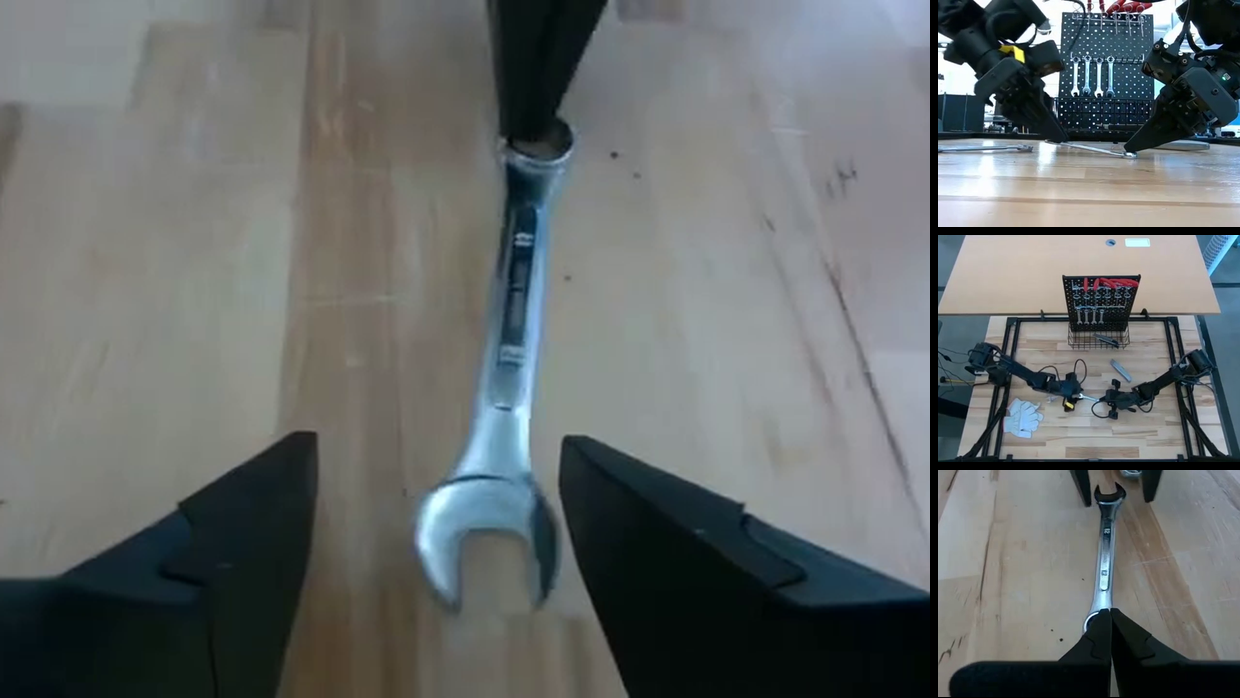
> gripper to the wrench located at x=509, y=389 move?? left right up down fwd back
17 mm right, 2 mm up and 29 mm forward
